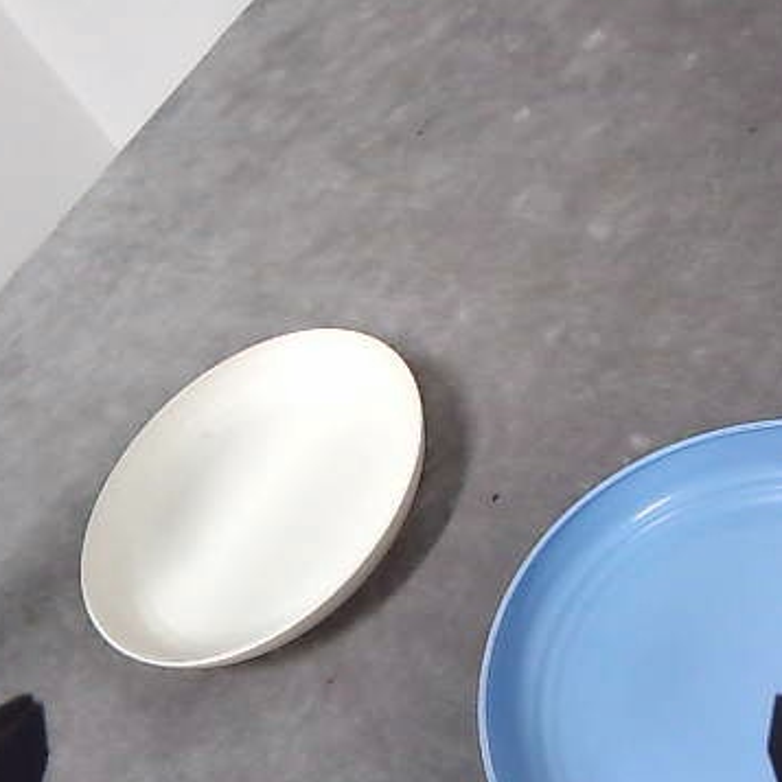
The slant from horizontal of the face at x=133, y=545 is 36°.
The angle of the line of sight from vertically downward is 50°.
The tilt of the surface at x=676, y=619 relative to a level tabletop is 4°.
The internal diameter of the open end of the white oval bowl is 7.5 in.
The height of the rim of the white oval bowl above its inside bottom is 0.9 in.
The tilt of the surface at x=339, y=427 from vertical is 77°.
